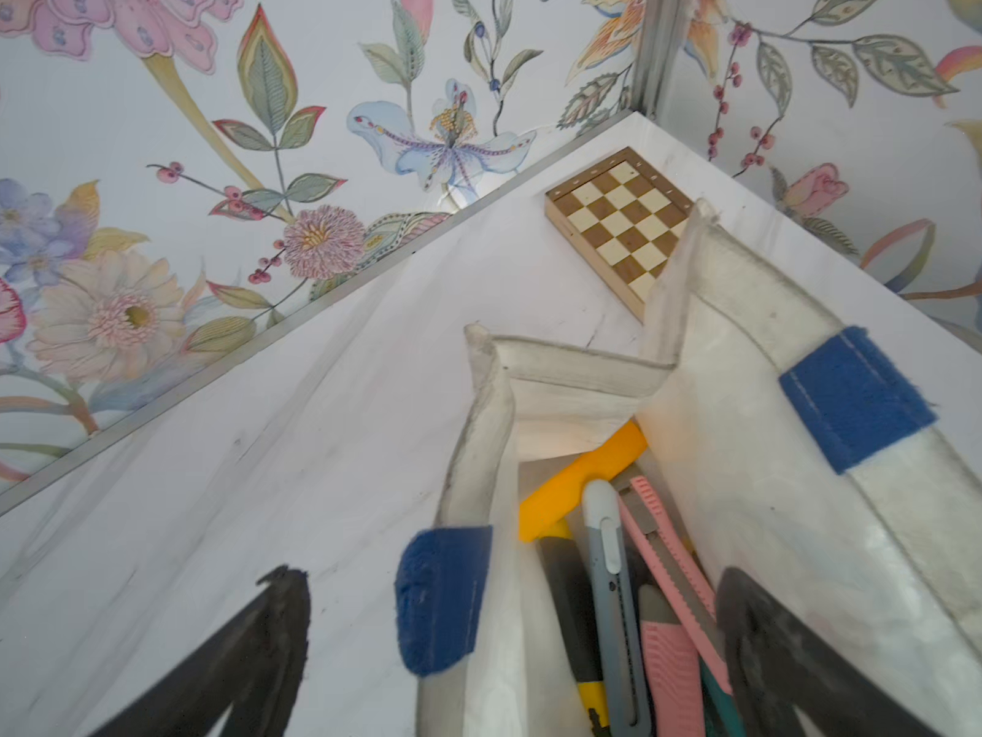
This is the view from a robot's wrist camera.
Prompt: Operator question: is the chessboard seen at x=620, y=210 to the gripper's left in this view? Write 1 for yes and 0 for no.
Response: 0

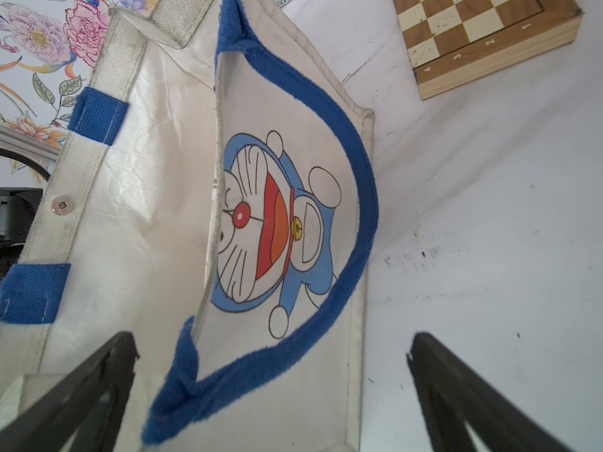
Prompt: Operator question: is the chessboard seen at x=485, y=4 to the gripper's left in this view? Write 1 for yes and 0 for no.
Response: 0

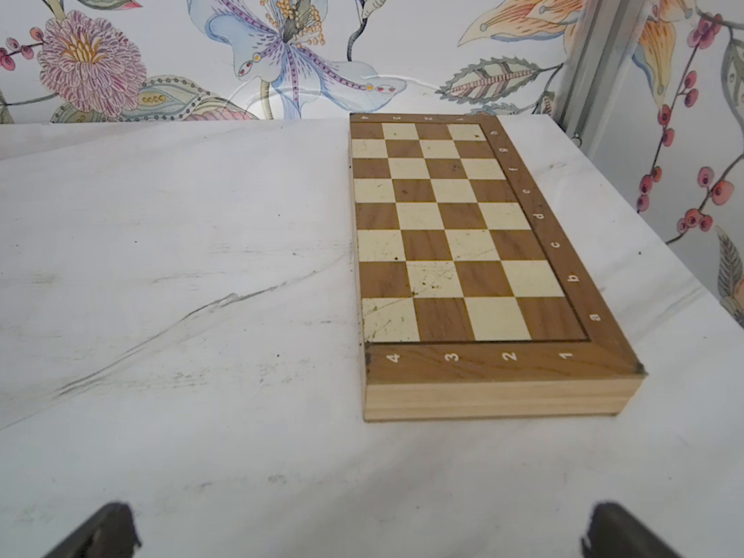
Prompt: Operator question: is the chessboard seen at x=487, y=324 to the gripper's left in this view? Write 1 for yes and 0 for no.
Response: 0

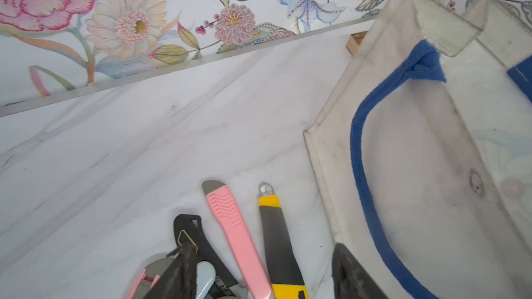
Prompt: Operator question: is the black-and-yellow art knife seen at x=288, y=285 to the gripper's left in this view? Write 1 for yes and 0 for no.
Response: 0

